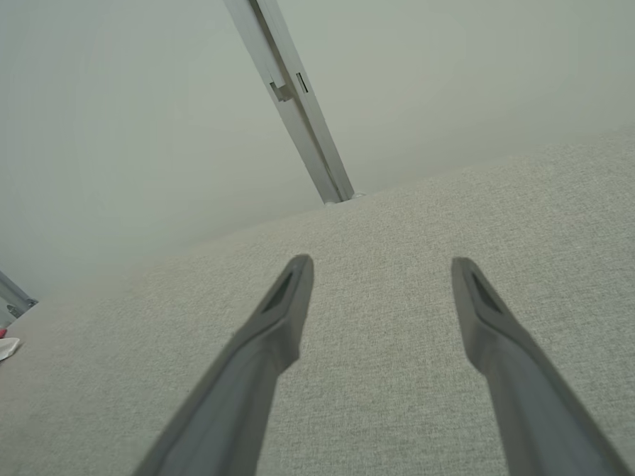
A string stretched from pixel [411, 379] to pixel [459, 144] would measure 57.5cm.
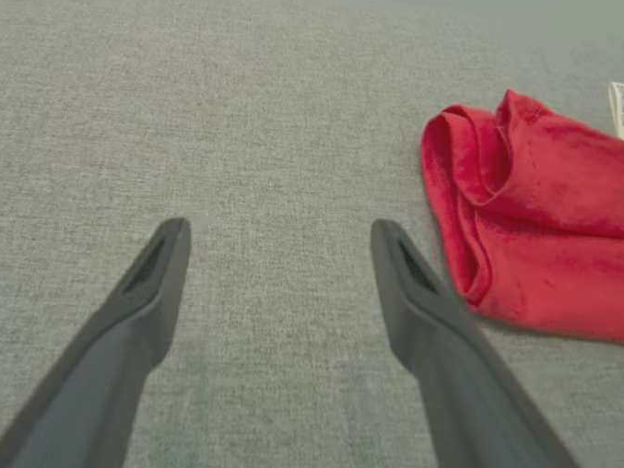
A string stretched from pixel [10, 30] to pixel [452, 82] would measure 25.4cm.
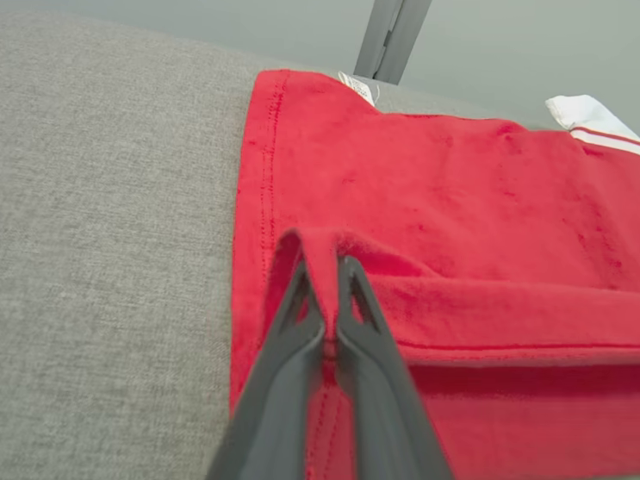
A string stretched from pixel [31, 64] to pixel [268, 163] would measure 15.4cm.
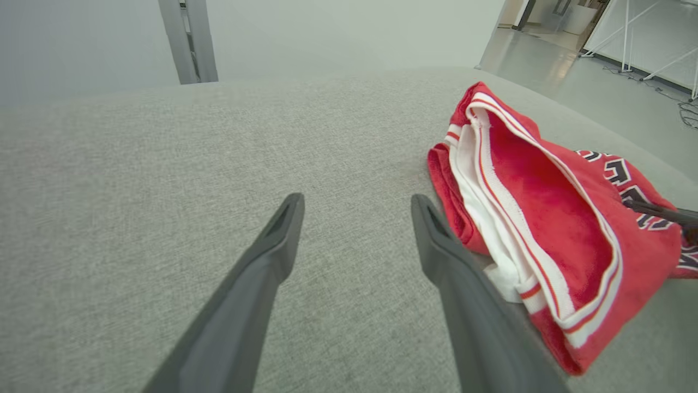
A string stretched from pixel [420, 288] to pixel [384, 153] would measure 12.1cm.
